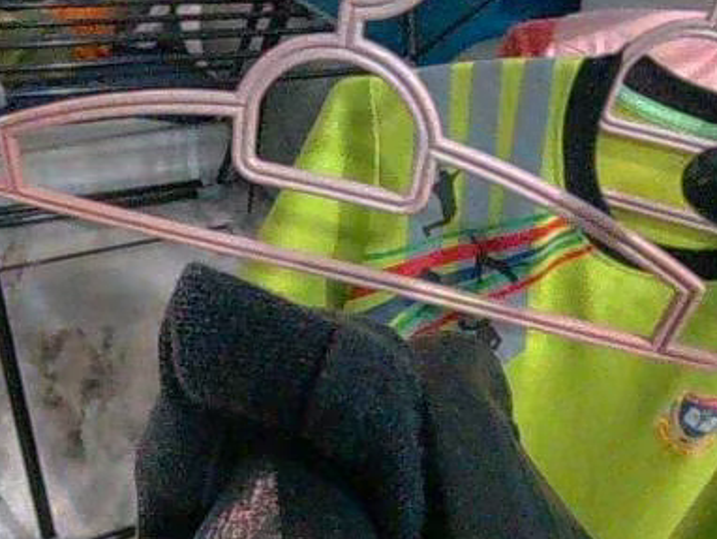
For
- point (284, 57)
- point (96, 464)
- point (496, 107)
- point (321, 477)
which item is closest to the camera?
point (321, 477)

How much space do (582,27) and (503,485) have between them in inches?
18.02

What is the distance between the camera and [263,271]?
47.7 centimetres

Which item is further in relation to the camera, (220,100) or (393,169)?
(393,169)

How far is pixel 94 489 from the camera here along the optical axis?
95.4 centimetres

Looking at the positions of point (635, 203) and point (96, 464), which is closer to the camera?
point (635, 203)

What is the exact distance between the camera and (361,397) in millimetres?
65

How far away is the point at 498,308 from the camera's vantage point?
332 mm

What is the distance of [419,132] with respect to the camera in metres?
0.294

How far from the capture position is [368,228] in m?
0.463

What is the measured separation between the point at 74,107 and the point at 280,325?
279mm

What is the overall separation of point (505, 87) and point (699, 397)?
216mm

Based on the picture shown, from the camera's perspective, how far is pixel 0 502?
915mm

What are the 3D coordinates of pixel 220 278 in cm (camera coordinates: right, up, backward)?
(-1.3, -0.1, -7.3)

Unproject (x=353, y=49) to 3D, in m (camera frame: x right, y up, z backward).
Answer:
(-0.002, 0.078, -0.282)

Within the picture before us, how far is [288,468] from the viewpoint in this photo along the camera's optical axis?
0.065m

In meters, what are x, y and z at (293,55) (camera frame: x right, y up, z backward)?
(-0.024, 0.078, -0.289)

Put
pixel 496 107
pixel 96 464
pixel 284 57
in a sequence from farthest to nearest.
pixel 96 464
pixel 496 107
pixel 284 57

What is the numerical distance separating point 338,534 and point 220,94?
26.0cm

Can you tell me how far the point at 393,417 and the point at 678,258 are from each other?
408 mm

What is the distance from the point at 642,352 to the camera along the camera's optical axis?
12.97 inches

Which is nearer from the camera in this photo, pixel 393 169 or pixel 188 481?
pixel 188 481
